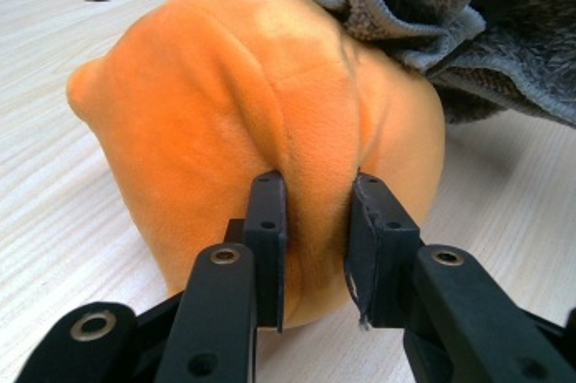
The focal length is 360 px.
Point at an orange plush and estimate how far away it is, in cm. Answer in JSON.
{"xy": [264, 126], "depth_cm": 9.3}
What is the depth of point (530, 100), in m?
0.138
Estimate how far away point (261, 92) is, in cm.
9.2
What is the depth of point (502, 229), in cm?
18.3
